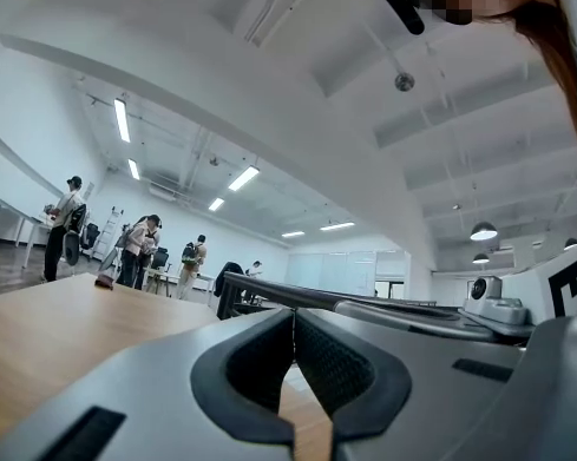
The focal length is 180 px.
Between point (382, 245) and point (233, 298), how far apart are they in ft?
17.398

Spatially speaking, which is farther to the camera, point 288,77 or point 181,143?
point 181,143

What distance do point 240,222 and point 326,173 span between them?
15.498 feet

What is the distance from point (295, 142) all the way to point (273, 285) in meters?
1.624

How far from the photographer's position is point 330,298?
21.34 inches

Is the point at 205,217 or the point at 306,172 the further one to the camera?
the point at 205,217

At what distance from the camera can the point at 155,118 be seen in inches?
110.54

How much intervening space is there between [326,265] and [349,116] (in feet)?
14.706

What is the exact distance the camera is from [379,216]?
293.9 cm

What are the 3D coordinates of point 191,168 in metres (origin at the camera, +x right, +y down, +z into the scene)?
(-2.713, -1.727, 4.507)

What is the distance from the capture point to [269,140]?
165.0 cm

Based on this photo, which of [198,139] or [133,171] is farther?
[133,171]

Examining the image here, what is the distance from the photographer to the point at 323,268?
5.807 meters

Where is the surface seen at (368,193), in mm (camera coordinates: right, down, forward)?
(1315, -598, 2734)

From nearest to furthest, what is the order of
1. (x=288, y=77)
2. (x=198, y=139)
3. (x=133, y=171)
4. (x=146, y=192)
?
(x=288, y=77), (x=198, y=139), (x=133, y=171), (x=146, y=192)

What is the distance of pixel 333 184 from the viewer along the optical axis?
2.197 metres

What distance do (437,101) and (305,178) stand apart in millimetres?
2545

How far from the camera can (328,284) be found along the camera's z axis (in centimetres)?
557.8

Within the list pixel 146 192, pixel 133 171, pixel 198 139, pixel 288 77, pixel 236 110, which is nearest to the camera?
pixel 236 110

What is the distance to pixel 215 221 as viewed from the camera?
6.196 meters

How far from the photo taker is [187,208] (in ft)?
18.763

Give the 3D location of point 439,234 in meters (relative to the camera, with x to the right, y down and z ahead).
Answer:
(5.515, 0.174, 5.344)

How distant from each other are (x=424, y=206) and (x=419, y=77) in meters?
4.039
